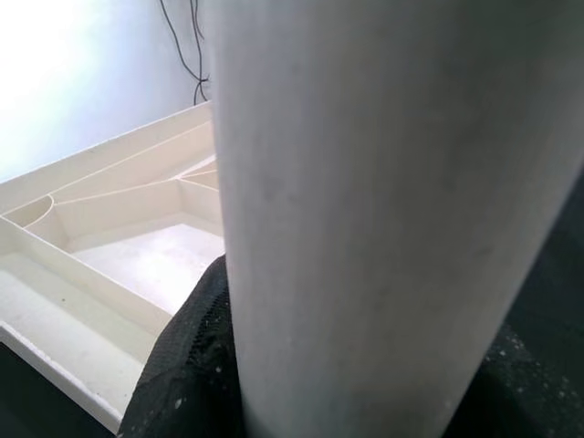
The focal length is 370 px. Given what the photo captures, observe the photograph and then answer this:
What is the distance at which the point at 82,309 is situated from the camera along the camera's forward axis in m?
0.179

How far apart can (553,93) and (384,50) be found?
0.064 feet

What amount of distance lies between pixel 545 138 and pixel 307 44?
3.0 cm

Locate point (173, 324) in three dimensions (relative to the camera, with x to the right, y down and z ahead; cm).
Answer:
(-2.1, 2.0, 6.7)

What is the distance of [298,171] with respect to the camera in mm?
46

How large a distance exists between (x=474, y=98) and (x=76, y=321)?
0.190 metres

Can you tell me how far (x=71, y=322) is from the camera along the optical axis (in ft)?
0.561

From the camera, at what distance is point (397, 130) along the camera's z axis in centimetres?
4.1

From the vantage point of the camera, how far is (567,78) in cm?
3.9

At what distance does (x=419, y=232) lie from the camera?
0.047m

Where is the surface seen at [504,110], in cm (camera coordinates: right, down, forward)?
(2.3, -1.2, 4.1)

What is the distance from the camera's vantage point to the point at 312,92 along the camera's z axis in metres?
0.042

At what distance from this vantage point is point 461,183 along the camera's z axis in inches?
1.74

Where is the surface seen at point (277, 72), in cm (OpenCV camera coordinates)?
(-0.2, -1.6, 4.2)

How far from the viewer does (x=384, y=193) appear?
0.147ft

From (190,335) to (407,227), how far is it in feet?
0.132
